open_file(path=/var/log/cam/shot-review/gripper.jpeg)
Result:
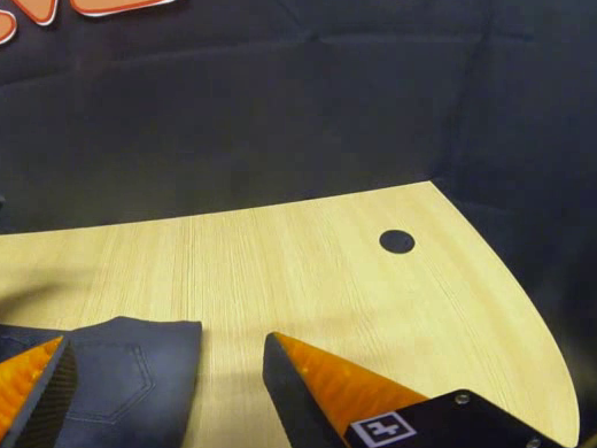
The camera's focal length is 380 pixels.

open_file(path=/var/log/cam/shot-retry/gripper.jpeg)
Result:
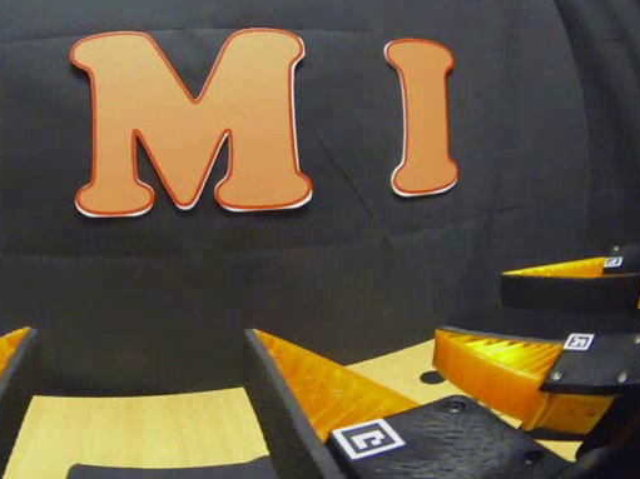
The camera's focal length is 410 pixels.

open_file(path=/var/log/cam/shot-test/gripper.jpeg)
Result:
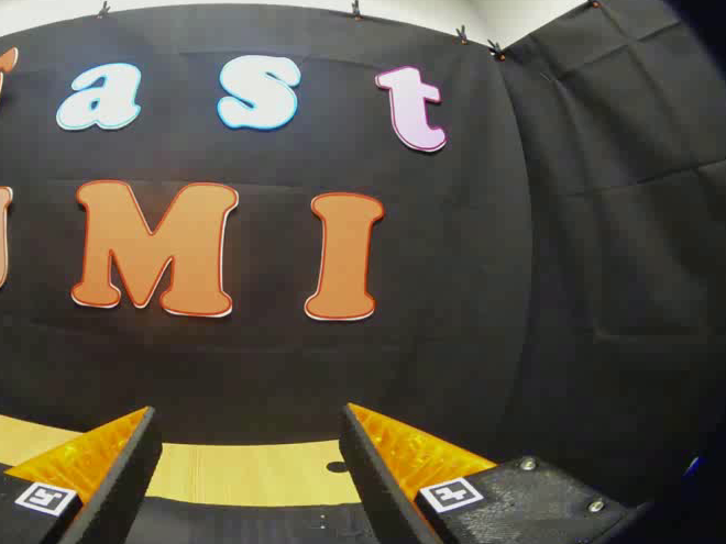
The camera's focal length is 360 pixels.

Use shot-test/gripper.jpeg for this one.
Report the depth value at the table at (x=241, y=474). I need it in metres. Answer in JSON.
{"answer_m": 0.594}

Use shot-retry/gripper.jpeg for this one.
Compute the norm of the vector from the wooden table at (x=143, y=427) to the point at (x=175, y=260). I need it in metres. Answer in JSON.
{"answer_m": 0.299}

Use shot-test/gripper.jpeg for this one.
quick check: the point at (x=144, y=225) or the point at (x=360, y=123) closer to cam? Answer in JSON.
{"answer": "point at (x=144, y=225)"}

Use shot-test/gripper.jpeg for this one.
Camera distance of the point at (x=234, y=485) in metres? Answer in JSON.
{"answer_m": 0.547}

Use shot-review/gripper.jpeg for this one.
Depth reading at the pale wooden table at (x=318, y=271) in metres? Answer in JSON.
{"answer_m": 0.523}

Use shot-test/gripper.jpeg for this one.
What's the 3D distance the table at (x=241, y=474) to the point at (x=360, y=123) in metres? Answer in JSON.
{"answer_m": 0.941}

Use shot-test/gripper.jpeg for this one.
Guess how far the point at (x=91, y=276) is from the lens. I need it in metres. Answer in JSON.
{"answer_m": 0.574}

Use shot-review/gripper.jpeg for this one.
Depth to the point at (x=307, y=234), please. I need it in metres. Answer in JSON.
{"answer_m": 0.590}

